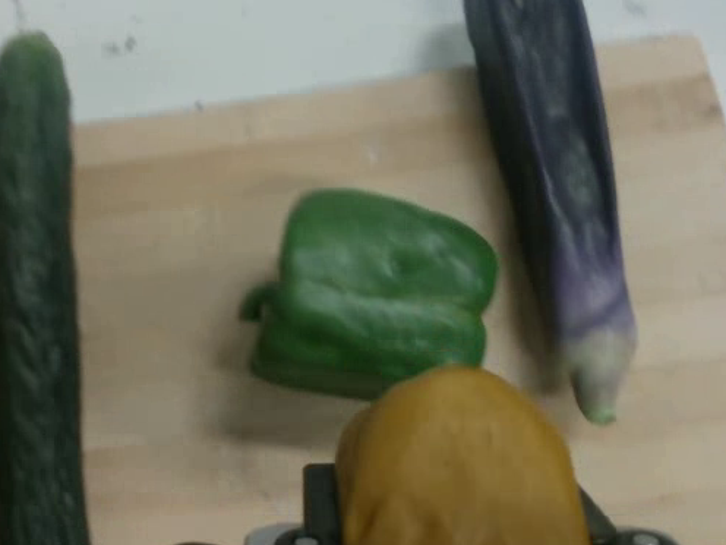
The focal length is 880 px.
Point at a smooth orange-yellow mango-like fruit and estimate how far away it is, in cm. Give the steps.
Location: (466, 506)
Edges: (342, 524), (582, 499)
Apparent size = √((582 - 342)² + (524 - 499)²) = 241 px
Physical size ≈ 4.0 cm
Depth = focal length × physical size / apparent size = 880 × 4.0 / 241 = 14.6 cm
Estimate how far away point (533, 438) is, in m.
0.153
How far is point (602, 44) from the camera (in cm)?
37.3
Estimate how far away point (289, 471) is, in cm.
33.3
